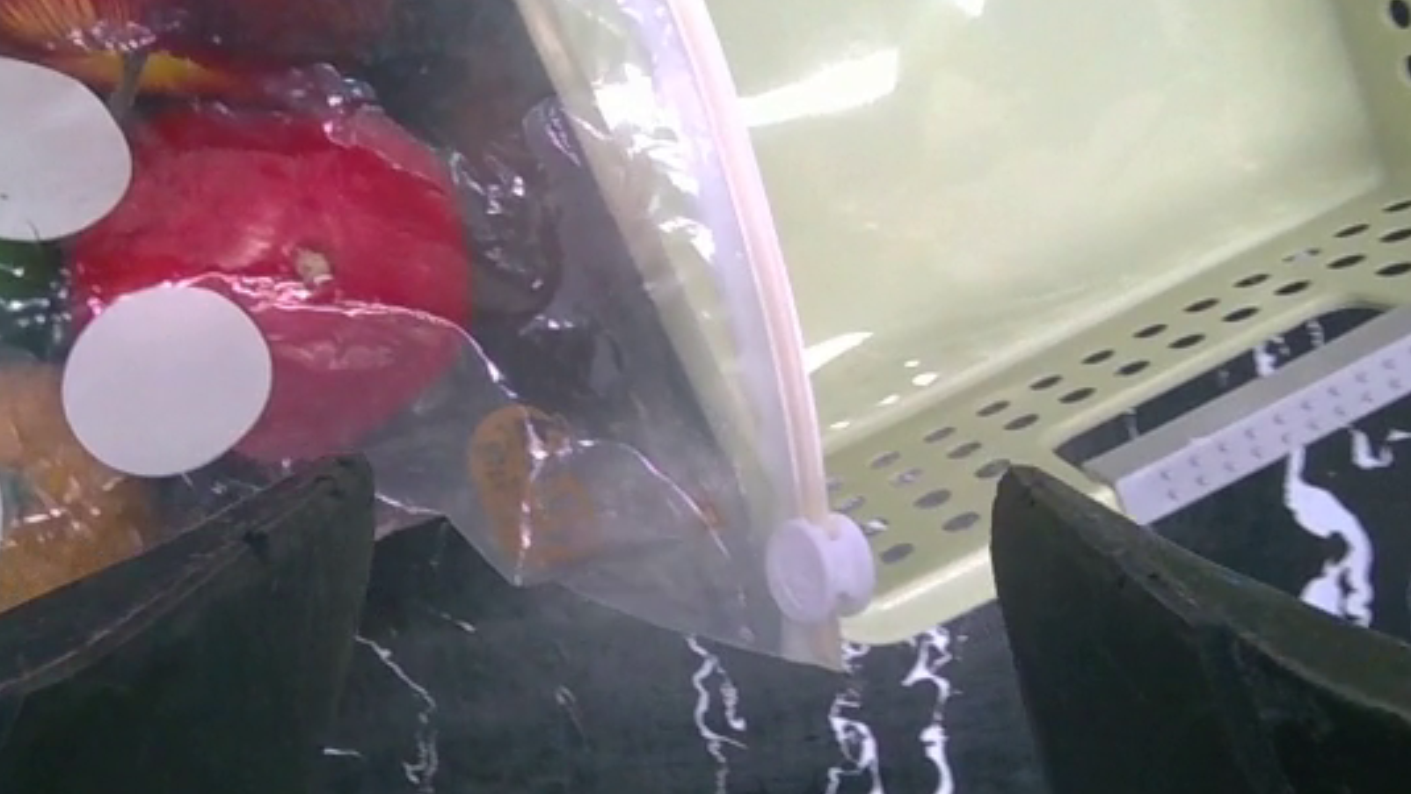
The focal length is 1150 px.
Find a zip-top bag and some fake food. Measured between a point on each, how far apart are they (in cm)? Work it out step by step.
Zip-top bag: pixel (125, 109), depth: about 15.8 cm
Fake food: pixel (283, 254), depth: about 17.7 cm
Offset in the image plane: about 2.4 cm
Depth offset = 17.7 - 15.8 = 1.9 cm
Total distance = sqrt(offset in the image plane^2 + depth offset^2) = sqrt(2.4^2 + 1.9^2) = 3.1 cm
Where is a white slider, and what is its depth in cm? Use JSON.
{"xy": [818, 563], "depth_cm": 16.6}
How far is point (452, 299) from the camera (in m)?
0.189
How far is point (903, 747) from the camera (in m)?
0.309
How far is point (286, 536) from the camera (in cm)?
12.2
